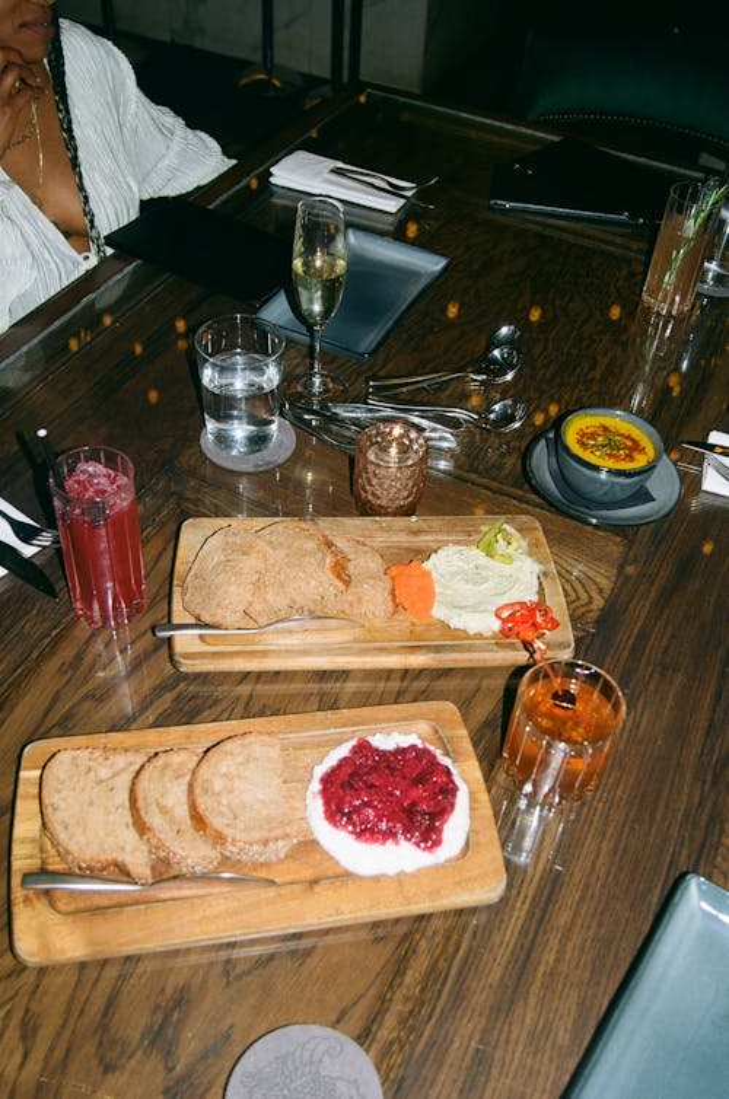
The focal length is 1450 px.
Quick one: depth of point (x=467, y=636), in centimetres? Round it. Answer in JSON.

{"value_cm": 118}

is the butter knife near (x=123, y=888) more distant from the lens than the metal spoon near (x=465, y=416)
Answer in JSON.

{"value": false}

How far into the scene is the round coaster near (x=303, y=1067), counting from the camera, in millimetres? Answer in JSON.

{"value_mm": 963}

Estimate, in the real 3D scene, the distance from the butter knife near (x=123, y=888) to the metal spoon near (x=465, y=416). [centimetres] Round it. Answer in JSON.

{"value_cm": 60}

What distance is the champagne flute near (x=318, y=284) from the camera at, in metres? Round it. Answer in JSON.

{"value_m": 1.37}

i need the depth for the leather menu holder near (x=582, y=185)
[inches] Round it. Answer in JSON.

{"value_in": 68}

